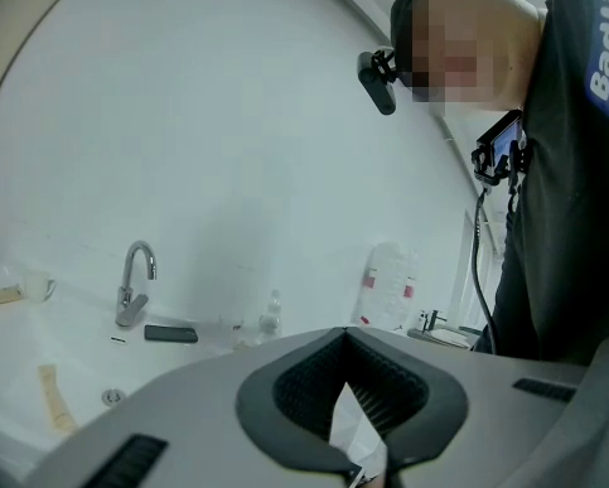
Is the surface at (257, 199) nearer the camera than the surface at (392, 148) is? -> yes
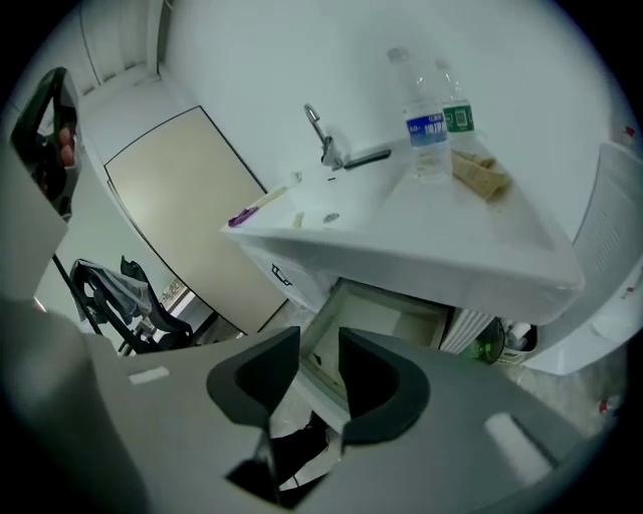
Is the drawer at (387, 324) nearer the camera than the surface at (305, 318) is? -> yes
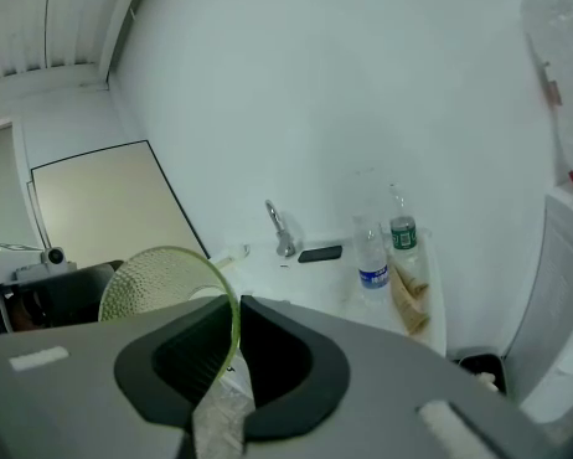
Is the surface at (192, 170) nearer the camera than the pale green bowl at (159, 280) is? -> no
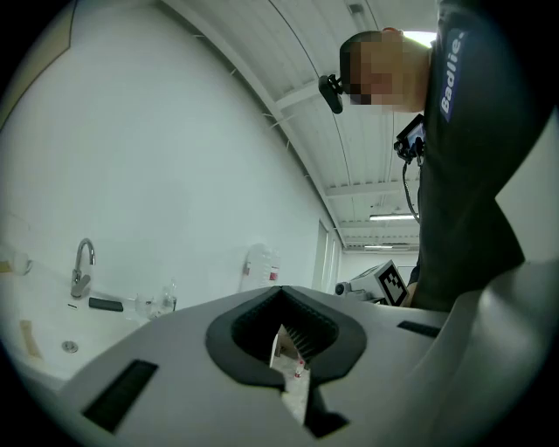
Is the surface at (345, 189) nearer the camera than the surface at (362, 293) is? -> no
